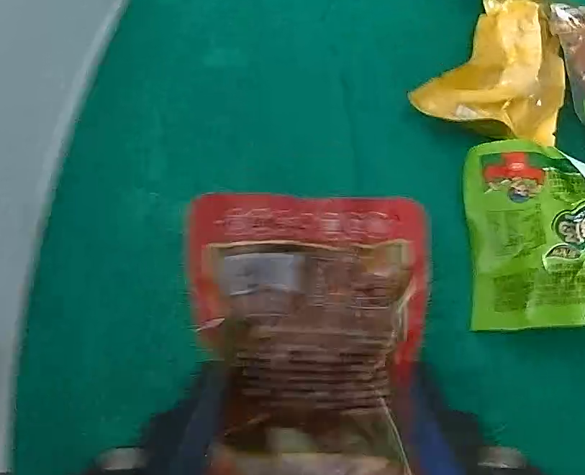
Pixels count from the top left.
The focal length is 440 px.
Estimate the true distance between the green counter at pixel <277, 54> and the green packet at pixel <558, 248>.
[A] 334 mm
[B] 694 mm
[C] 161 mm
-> C
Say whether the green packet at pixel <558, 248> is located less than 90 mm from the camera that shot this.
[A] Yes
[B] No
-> B
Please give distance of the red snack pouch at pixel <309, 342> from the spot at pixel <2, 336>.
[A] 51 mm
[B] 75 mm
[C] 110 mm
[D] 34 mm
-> C
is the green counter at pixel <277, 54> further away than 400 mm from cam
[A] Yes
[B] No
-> B
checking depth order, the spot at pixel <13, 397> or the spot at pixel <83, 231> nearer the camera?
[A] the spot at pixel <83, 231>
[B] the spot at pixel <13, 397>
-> B
